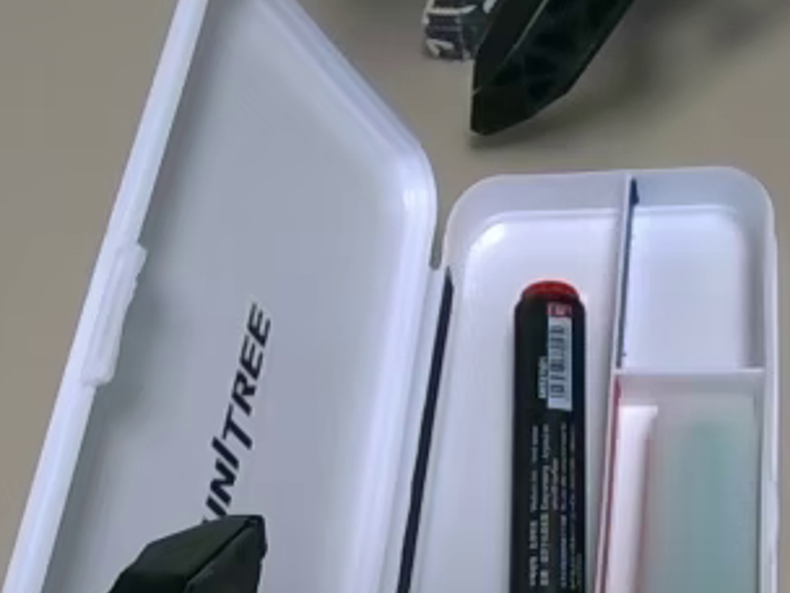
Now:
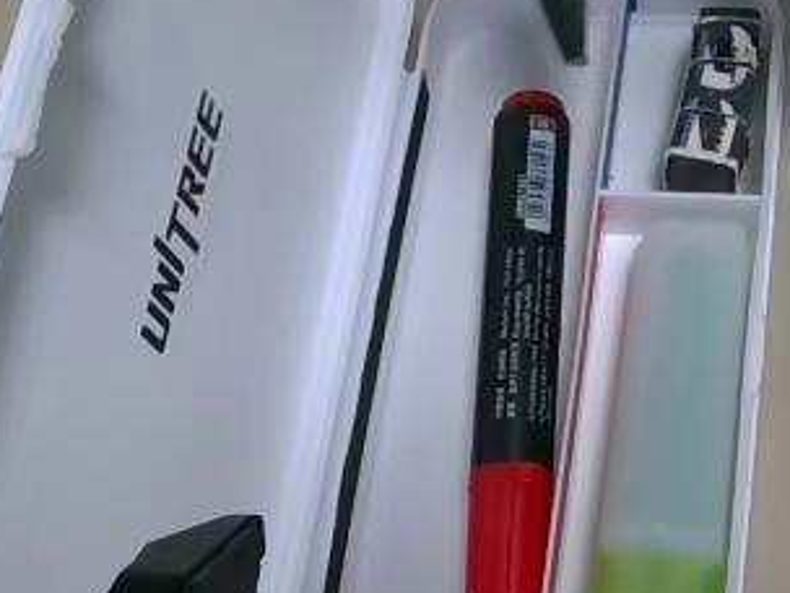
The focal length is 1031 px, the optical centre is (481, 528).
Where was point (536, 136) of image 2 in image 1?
[554, 322]
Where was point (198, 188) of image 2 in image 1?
[250, 390]
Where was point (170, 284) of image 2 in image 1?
[226, 479]
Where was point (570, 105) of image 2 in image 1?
[583, 292]
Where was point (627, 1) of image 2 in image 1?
[630, 196]
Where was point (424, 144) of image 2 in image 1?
[451, 333]
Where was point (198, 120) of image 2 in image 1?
[249, 330]
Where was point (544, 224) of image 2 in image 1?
[566, 403]
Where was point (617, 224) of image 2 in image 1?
[633, 397]
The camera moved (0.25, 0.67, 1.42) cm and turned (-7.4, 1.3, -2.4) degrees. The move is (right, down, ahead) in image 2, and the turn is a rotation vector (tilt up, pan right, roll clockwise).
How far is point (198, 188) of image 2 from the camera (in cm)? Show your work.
Match in image 1: (250, 390)
Lens distortion: small
Corrected for the turn = (250, 390) rotated by (7.4, -1.3, 2.4) degrees = (228, 240)
Disparity in y = 240 - 188 = 52 px
Pixels from centre = 240 - 528 = -288 px
Depth = (focal length · move down - pixels from centre · move ahead) / disparity = (1031 · 0.67 - (-288) · 1.42) / 52 = (690.77 - (-408.96)) / 52 = 1099.73 / 52 = 21.1 cm
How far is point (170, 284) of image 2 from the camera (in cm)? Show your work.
Match in image 1: (226, 479)
Lens distortion: small
Corrected for the turn = (226, 479) rotated by (7.4, -1.3, 2.4) degrees = (202, 332)
Disparity in y = 332 - 284 = 48 px
Pixels from centre = 332 - 528 = -196 px
Depth = (focal length · move down - pixels from centre · move ahead) / disparity = (1031 · 0.67 - (-196) · 1.42) / 48 = (690.77 - (-278.32)) / 48 = 969.09 / 48 = 20.2 cm
